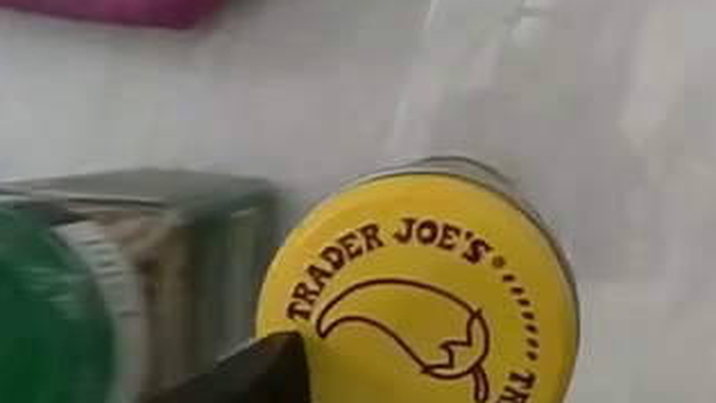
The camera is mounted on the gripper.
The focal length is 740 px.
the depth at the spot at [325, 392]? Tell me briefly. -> The depth is 4.3 inches.
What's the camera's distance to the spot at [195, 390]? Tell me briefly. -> Estimated at 3.4 inches.
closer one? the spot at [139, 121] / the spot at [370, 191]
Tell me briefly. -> The spot at [370, 191] is closer.
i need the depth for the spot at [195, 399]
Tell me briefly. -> Roughly 3.3 inches.
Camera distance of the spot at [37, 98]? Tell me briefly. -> Looks like 8.7 inches.
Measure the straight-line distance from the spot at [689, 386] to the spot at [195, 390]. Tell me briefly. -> About 6.5 inches apart.
